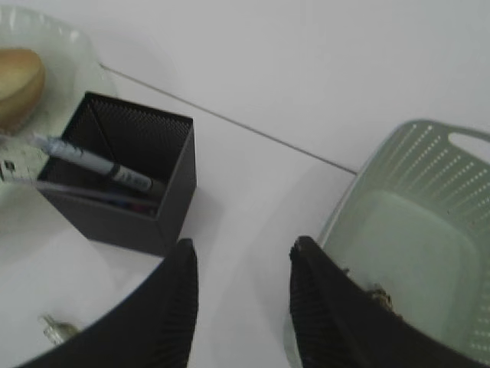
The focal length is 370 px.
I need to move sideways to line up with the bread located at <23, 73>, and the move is 178 millimetres to the left.
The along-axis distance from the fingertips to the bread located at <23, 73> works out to 226 millimetres.
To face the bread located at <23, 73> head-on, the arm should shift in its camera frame up.
